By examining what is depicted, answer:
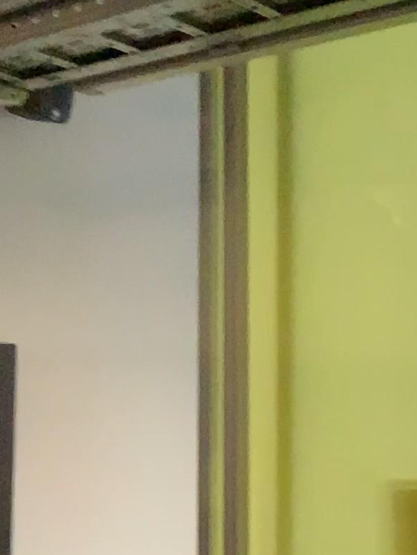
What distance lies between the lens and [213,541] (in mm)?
2460

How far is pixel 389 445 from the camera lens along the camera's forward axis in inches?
87.2

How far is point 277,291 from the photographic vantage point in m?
2.43

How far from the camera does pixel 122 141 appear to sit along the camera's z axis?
3774mm

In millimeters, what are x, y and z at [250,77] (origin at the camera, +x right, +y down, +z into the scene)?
(93, -438, 2490)

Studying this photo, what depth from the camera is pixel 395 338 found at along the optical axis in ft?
7.31

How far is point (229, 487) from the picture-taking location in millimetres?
2452

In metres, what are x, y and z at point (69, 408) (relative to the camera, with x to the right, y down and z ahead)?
(-0.44, 0.42, 3.68)

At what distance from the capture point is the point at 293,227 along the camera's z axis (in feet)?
7.93

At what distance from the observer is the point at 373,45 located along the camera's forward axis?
231cm

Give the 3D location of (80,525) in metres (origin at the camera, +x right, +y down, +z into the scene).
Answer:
(-0.41, 0.79, 3.67)

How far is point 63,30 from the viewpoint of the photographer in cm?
189
